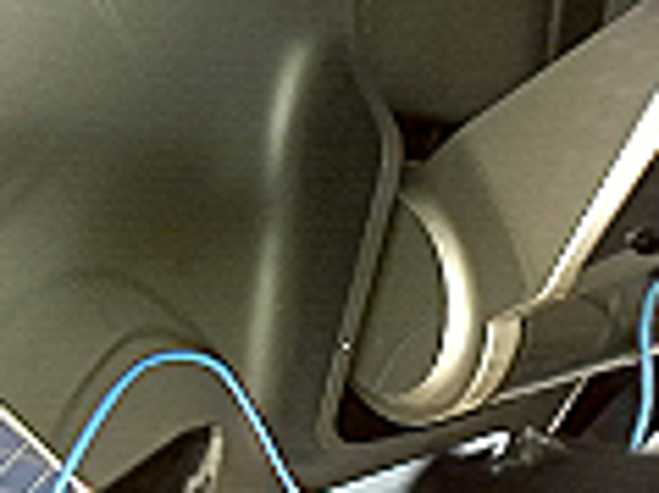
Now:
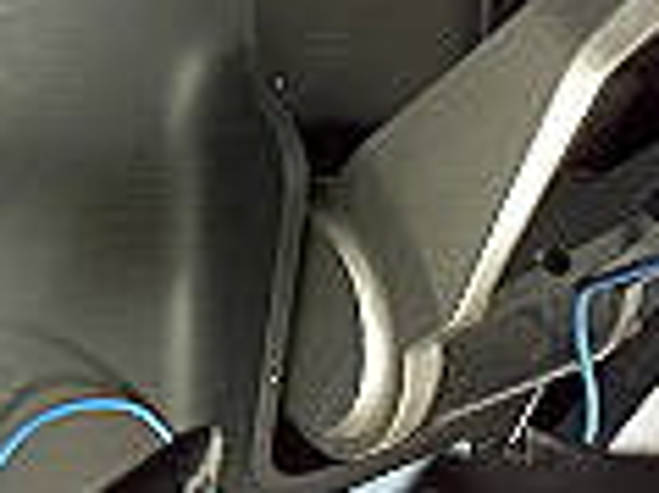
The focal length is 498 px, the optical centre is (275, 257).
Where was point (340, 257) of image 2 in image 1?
[429, 235]
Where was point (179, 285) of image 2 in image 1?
[267, 258]
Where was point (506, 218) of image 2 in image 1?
[602, 199]
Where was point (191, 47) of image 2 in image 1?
[296, 34]
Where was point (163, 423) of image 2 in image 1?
[236, 380]
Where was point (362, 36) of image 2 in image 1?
[442, 33]
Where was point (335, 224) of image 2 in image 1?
[423, 205]
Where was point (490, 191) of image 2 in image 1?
[586, 175]
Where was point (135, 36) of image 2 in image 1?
[252, 20]
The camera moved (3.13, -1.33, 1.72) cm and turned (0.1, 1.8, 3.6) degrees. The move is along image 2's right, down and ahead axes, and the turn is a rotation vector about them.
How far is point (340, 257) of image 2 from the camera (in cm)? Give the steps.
In image 1: (429, 235)
Lens distortion: small
Without the rotation = (429, 235) rotated by (-0.1, -1.8, -3.6) degrees = (410, 227)
Shift in x = 410 - 340 = 70 px
Pixels from centre = 410 - 275 = 135 px
Depth = (focal length · move right - pixels from centre · move ahead) / shift = (498 · 3.13 - 135 · 1.72) / 70 = (1558.74 - 232.2) / 70 = 1326.54 / 70 = 19.0 cm
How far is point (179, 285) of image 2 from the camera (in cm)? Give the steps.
In image 1: (267, 258)
Lens distortion: small
Without the rotation = (267, 258) rotated by (-0.1, -1.8, -3.6) degrees = (251, 260)
Shift in x = 251 - 179 = 72 px
Pixels from centre = 251 - 275 = -24 px
Depth = (focal length · move right - pixels from centre · move ahead) / shift = (498 · 3.13 - (-24) · 1.72) / 72 = (1558.74 - (-41.28)) / 72 = 1600.02 / 72 = 22.2 cm
